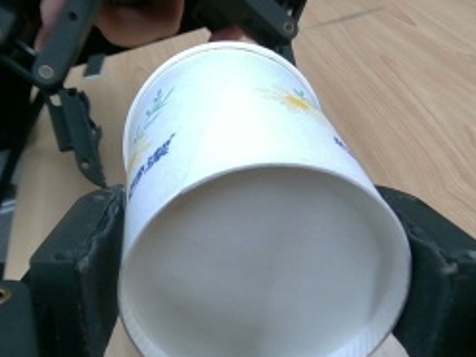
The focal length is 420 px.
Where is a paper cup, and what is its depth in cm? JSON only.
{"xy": [263, 286], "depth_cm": 7.5}
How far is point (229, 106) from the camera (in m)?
0.081
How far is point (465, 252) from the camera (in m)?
0.069
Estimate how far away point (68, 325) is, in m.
0.069
